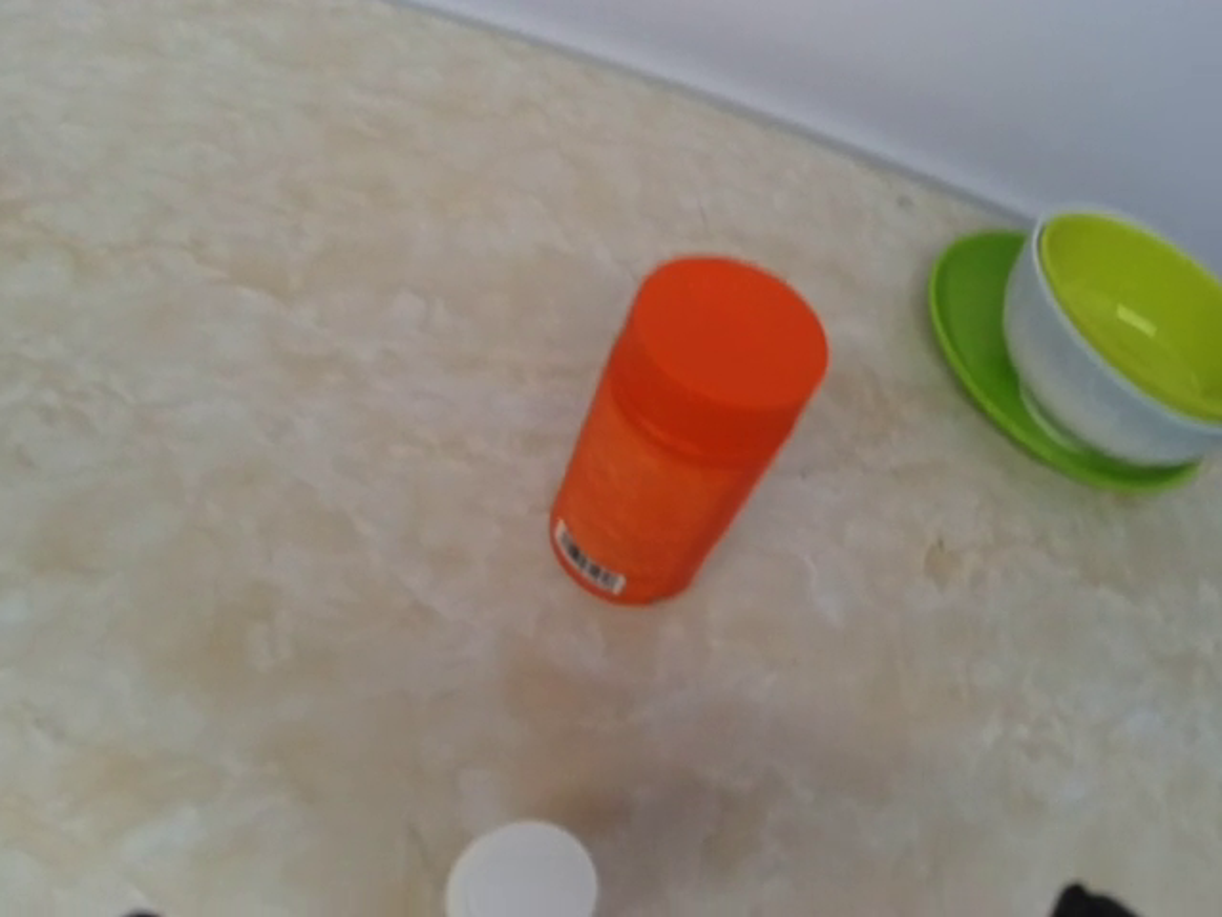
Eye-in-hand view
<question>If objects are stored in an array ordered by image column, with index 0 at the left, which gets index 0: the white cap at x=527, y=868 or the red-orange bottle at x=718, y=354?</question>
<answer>The white cap</answer>
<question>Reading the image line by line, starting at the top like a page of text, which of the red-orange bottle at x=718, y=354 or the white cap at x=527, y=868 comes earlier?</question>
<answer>The red-orange bottle</answer>
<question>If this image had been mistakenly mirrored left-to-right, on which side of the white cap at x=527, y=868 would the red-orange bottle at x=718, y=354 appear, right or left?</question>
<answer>Left</answer>
